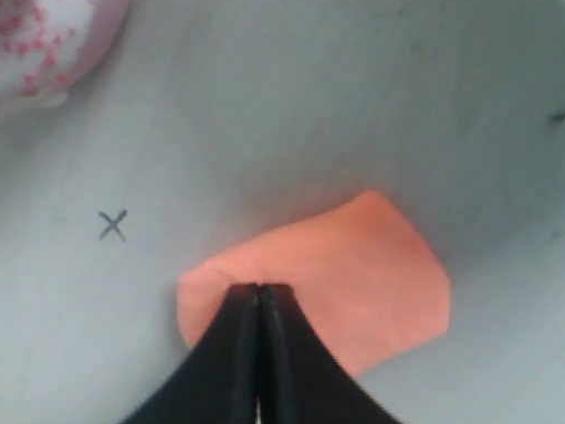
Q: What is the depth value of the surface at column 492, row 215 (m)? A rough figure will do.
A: Looks like 0.13 meters.
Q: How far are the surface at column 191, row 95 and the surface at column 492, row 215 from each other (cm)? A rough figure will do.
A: Looks like 8 centimeters.
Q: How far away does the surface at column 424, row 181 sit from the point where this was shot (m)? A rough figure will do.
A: About 0.13 meters from the camera.
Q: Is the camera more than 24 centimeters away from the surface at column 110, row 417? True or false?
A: false
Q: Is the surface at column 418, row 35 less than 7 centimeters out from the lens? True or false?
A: false
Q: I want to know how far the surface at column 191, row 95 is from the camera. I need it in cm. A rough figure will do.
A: 12 centimeters, roughly.
